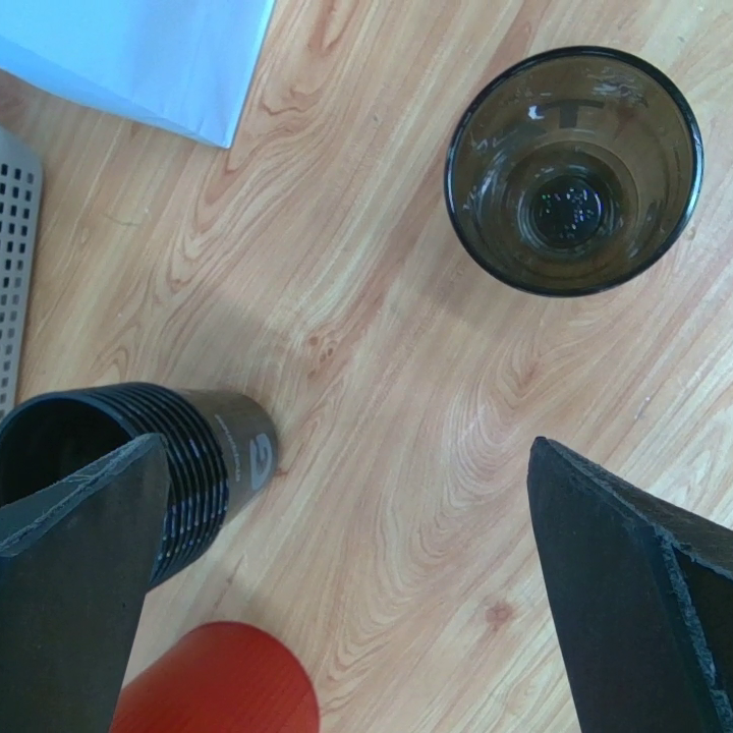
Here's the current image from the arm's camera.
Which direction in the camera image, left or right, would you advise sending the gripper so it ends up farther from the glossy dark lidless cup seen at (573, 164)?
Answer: Left
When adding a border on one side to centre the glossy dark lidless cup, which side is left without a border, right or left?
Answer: Left
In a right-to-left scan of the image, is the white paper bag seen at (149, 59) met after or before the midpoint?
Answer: After
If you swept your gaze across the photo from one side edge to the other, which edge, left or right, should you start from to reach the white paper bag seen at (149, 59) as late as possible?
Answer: Right
